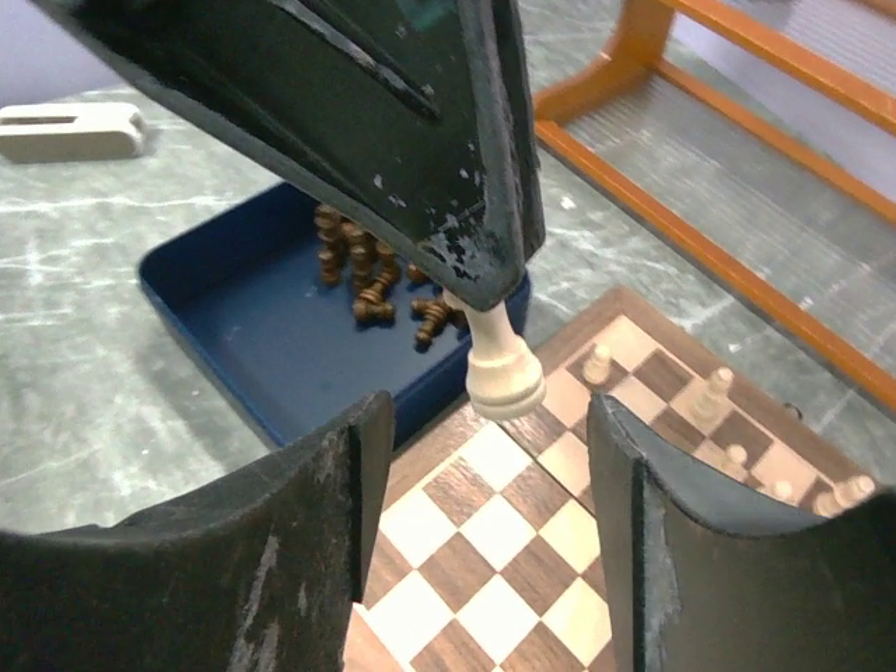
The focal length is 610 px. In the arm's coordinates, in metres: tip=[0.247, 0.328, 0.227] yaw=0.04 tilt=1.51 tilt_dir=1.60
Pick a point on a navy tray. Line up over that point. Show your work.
Navy tray: pixel (231, 322)
Going straight down, the gripper lands at: (490, 409)
Error right in the picture ~ -0.168 m
Error up in the picture ~ 0.180 m
Picture right, in the arm's axes = (cos(yaw), sin(yaw)) = (cos(0.04), sin(0.04)) = (0.999, 0.040)
Picture up, in the arm's axes = (-sin(yaw), cos(yaw)) = (-0.040, 0.999)
Move = error right * picture right + error up * picture up = -0.168 * (0.999, 0.040) + 0.180 * (-0.040, 0.999) = (-0.175, 0.173) m
Target = tip + move = (0.247, 0.328) + (-0.175, 0.173) = (0.072, 0.501) m
Length of the move = sqrt((-0.175)**2 + 0.173**2) = 0.246 m
Lined up before moving (within 0.02 m)? 0.246 >= 0.02, so no
